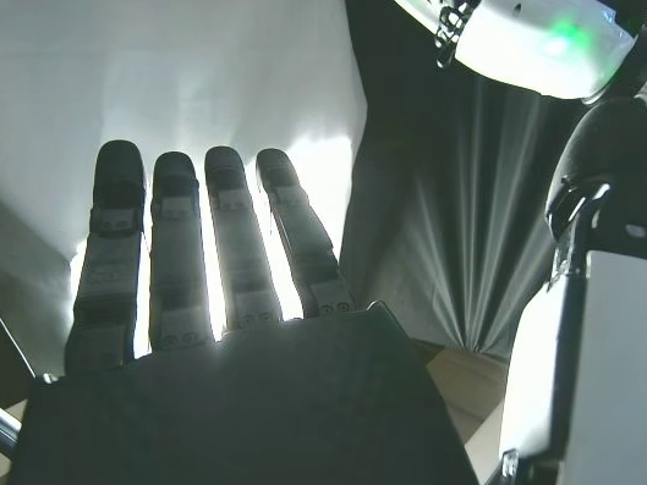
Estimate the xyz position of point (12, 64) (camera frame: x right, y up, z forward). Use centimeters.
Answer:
(-25.9, 14.9, 32.3)

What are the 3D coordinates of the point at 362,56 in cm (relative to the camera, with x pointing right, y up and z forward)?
(6.3, 29.9, 63.3)

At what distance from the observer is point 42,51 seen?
0.33 meters

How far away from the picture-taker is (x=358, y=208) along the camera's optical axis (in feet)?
2.90

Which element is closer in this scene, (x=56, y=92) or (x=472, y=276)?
(x=56, y=92)

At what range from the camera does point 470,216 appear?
778mm

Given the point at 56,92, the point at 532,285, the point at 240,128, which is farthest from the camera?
the point at 532,285

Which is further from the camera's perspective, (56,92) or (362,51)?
(362,51)

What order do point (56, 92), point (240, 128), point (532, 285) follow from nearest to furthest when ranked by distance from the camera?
point (56, 92) → point (240, 128) → point (532, 285)

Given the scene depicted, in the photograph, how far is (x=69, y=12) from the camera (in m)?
0.34

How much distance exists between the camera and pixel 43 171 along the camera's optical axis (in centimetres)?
34.8

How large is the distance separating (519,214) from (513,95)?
21.3 cm

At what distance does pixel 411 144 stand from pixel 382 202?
13.8 cm

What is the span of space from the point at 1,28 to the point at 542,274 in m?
0.83

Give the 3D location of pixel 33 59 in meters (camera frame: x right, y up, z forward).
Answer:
(-0.247, 0.157, 0.331)

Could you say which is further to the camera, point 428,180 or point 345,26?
point 428,180

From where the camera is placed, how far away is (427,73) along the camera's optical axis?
0.73 meters

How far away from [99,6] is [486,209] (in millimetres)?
676

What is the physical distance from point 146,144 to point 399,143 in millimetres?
529

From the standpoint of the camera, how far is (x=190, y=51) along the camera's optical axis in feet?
1.35

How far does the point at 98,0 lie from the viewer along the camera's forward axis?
0.35m

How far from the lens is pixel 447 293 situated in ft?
2.77

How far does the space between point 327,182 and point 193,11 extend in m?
0.31
